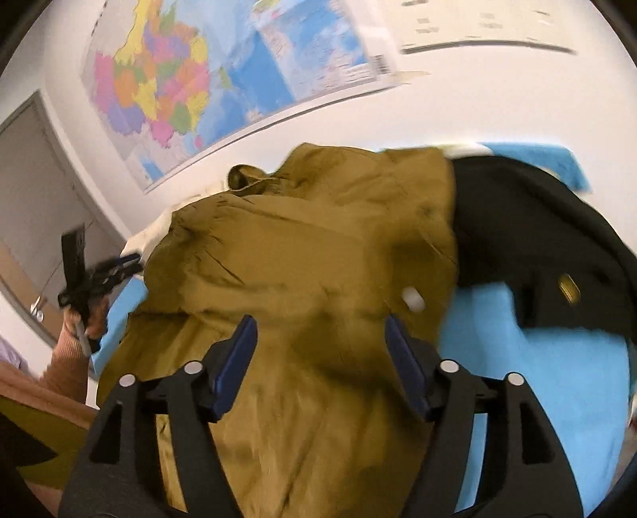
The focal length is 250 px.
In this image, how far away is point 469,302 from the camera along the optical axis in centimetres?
16.9

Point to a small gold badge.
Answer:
(569,289)

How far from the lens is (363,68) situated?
9.02 inches

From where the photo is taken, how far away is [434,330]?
0.158 m

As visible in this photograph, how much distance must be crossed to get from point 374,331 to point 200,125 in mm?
505

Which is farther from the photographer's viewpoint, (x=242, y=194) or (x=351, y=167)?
(x=242, y=194)

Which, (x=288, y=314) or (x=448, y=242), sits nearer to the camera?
(x=448, y=242)

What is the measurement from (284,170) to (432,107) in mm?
224

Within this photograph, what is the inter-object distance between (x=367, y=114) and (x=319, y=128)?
7.7 cm

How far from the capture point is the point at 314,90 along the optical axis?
27.9 centimetres

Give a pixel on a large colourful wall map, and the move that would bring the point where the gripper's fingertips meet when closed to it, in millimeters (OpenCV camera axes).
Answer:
(223, 79), offset (-171, -360, 192)

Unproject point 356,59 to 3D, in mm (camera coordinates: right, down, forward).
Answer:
(46, -252, 225)

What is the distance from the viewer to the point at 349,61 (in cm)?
23.0

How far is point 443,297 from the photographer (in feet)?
0.529

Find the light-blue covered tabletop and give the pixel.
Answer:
(538, 378)

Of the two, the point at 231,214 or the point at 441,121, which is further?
the point at 231,214

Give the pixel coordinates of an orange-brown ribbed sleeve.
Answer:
(67, 358)

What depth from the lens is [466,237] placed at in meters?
0.181

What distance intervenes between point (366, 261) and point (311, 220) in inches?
2.92

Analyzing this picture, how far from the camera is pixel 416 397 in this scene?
67mm

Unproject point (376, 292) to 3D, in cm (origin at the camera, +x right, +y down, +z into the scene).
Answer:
(4.4, 2.3, 18.6)
